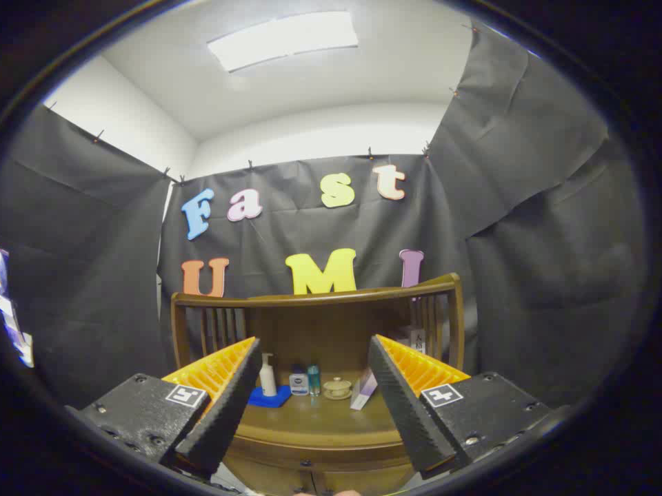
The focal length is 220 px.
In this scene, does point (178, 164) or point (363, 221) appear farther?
point (178, 164)

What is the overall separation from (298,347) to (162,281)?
100.4cm

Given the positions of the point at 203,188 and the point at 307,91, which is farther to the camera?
the point at 307,91

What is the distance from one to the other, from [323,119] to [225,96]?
1269 millimetres

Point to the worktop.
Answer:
[318,417]

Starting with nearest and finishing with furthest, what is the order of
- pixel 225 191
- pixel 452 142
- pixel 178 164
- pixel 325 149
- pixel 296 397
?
1. pixel 296 397
2. pixel 452 142
3. pixel 225 191
4. pixel 325 149
5. pixel 178 164

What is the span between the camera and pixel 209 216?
1.252m

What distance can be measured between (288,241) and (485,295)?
1.033 meters

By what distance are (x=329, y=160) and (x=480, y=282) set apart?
4.129 ft

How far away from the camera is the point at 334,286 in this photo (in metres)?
1.037

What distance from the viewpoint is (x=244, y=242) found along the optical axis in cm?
115.6

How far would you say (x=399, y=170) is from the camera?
133.2 cm

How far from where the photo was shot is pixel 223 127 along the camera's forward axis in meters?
2.224

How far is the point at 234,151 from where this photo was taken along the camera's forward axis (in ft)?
6.803

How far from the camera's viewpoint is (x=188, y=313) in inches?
38.86

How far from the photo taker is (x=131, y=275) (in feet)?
2.754

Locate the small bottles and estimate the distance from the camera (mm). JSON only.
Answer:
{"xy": [299, 380], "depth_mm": 563}

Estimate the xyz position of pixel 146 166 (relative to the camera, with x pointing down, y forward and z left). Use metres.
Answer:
(-0.682, 1.048, 1.296)

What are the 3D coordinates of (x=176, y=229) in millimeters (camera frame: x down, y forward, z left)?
(-149, 1207, 1021)
